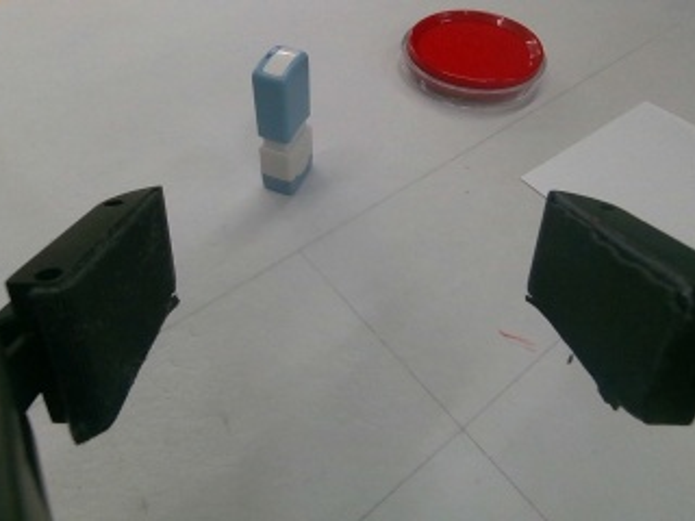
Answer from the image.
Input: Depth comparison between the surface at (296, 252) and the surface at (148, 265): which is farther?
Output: the surface at (296, 252)
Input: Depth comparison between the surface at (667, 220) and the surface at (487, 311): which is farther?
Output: the surface at (667, 220)
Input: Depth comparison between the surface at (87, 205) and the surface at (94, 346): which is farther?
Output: the surface at (87, 205)
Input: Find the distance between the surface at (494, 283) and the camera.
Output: ~19.1 cm
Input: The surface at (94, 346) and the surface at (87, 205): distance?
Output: ~15.4 cm
